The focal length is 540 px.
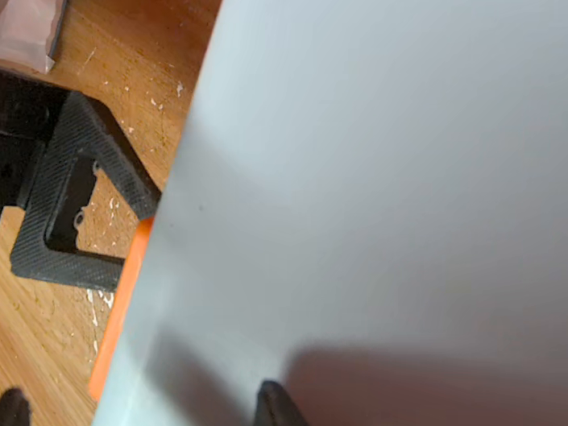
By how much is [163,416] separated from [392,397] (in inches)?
1.67

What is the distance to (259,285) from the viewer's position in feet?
0.34

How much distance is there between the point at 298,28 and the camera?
10.1 centimetres

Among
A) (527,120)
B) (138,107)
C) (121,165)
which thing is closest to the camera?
(527,120)

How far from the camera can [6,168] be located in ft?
0.56

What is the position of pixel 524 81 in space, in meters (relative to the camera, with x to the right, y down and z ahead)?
(0.035, -0.019, 0.091)

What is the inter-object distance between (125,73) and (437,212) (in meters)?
0.23

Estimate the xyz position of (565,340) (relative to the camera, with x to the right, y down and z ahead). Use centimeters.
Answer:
(3.8, 1.5, 9.3)

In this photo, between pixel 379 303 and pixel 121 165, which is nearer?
pixel 379 303

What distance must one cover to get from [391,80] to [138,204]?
0.09 metres

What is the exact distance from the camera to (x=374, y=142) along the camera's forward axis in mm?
98

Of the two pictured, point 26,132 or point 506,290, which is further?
point 26,132

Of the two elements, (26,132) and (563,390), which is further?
(26,132)

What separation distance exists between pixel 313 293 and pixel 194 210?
26 millimetres

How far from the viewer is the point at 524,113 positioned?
9.1 cm

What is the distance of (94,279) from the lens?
0.18 metres

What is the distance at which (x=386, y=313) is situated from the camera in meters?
0.10

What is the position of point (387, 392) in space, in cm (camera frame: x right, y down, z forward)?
(1.4, 2.5, 9.9)

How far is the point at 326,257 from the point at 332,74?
0.03 m

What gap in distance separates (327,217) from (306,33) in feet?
0.10

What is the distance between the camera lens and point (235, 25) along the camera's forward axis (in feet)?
0.35

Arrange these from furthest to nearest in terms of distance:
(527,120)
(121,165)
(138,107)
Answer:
(138,107), (121,165), (527,120)

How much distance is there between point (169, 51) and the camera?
27.6cm
